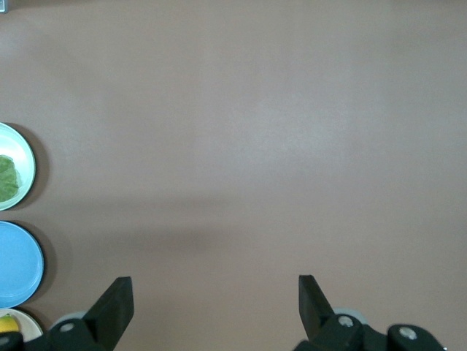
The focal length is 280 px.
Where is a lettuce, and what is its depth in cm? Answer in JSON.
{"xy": [7, 180], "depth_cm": 61.5}
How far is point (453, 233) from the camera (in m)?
0.619
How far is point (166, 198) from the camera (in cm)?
62.9
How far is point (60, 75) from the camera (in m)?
0.613
